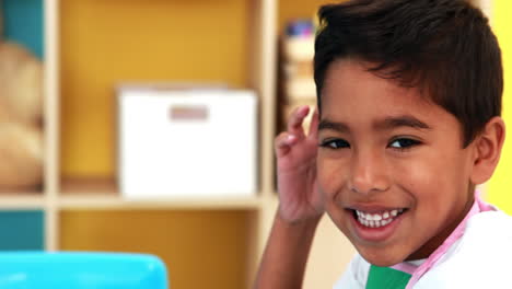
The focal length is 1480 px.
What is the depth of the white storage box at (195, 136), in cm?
236.0
